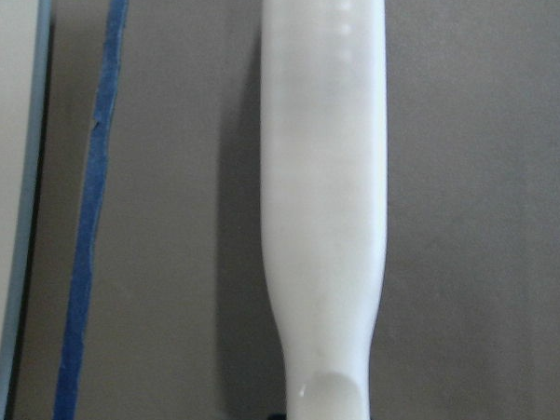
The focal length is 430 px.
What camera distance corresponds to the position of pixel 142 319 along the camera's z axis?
196 mm

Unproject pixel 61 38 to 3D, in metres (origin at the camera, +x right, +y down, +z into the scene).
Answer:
(-0.109, -0.086, 0.215)

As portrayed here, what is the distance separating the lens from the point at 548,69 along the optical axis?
0.206 meters

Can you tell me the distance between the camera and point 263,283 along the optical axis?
0.645 feet

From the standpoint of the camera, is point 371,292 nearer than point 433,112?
Yes

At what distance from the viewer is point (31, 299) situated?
0.198m

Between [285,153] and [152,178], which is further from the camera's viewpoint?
[152,178]

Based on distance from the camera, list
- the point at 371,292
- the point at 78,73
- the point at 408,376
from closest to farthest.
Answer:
the point at 371,292
the point at 408,376
the point at 78,73

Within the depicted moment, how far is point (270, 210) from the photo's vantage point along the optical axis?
0.144 meters

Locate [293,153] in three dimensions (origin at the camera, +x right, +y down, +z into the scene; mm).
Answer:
(5, -19, 143)

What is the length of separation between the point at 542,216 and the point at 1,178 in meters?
0.254

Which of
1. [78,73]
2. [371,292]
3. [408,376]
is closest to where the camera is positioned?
[371,292]

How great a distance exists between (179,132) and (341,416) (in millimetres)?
142

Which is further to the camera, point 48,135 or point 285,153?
point 48,135

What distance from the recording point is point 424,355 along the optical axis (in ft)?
0.624

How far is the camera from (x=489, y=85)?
0.205 m

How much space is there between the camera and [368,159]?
142 millimetres

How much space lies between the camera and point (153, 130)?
207 mm

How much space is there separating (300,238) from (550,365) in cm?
13.7

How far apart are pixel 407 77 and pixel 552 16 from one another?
0.078 meters

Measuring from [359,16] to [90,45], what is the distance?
138 mm

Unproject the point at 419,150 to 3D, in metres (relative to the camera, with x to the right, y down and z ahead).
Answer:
(0.066, -0.028, 0.202)

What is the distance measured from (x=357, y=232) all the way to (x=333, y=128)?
3.5 cm
